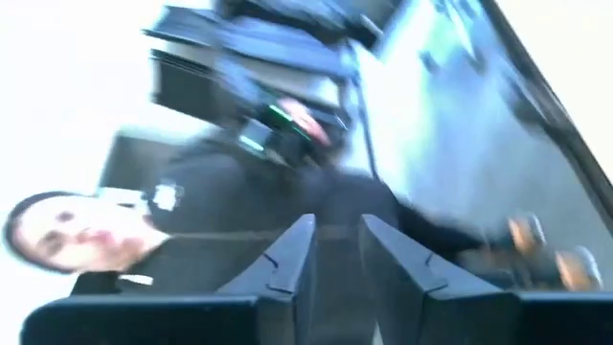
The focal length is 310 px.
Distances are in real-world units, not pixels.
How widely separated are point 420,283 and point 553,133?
0.40m

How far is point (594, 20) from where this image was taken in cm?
36.9

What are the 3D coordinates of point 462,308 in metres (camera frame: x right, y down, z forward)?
(0.023, 0.021, 0.047)

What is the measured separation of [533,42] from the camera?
0.44m

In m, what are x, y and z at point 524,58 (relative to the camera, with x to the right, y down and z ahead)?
(0.306, -0.165, 0.445)

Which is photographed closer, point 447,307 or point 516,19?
point 447,307

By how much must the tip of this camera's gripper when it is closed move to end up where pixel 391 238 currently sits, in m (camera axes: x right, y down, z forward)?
(0.011, -0.001, -0.025)

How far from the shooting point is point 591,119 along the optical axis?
0.35 meters

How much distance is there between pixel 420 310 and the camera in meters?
0.06

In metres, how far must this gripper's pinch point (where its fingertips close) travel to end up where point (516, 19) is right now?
0.53

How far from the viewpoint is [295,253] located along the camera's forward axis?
75 mm

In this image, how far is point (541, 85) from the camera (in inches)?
16.12

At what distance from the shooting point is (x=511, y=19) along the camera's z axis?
0.48 meters

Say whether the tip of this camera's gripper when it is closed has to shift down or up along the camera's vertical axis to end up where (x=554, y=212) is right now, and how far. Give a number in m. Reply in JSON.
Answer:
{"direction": "down", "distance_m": 0.030}

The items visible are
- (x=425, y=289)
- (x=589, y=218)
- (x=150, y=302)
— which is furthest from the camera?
(x=589, y=218)

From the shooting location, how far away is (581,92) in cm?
36.5

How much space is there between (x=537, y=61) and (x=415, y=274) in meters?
0.50

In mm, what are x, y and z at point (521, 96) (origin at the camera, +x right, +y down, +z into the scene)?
(297, -109, 437)

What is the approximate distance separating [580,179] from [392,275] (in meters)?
0.40

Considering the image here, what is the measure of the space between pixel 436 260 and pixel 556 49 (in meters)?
0.48

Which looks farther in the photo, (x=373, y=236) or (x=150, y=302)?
(x=373, y=236)

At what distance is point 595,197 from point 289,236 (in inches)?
15.79

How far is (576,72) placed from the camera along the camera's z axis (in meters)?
0.38

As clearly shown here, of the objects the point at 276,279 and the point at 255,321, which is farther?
the point at 276,279

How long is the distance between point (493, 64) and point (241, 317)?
583mm

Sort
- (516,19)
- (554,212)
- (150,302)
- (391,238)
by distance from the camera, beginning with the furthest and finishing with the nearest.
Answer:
(516,19) > (554,212) > (391,238) > (150,302)

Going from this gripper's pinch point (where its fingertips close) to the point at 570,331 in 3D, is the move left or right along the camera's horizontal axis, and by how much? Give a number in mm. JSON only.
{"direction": "right", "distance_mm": 20}
